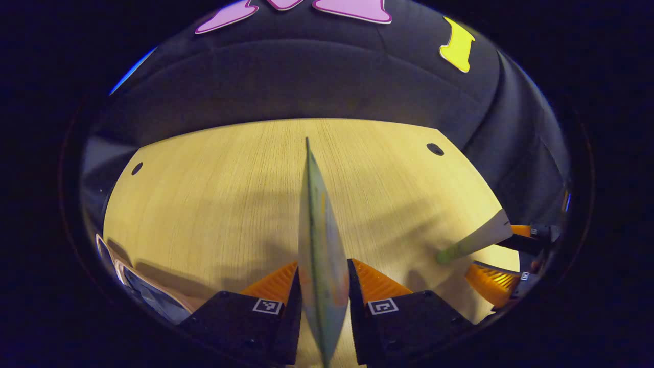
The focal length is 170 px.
how far away is pixel x=402, y=239 from the camera in this shot
[A] 8.9 inches
[B] 3.6 inches
[C] 5.7 inches
[D] 2.3 inches
[A]
Who's farther from the camera here, pixel x=297, y=276 or pixel x=215, y=139?
[A] pixel x=215, y=139
[B] pixel x=297, y=276
[A]
Let me know the depth of pixel x=209, y=288.
[A] 5.7 inches
[B] 11.8 inches
[A]
nearer the camera? pixel x=232, y=139 or pixel x=216, y=291
[A] pixel x=216, y=291
[B] pixel x=232, y=139
[A]
how far pixel x=411, y=281 from pixel x=402, y=239
[A] 1.9 inches
[B] 3.1 inches
[C] 5.2 inches
[D] 8.7 inches
[B]
Roughly how far is pixel x=216, y=291 from pixel x=232, y=139 in the actual scene?
[A] 14.0 inches
[B] 8.3 inches
[A]
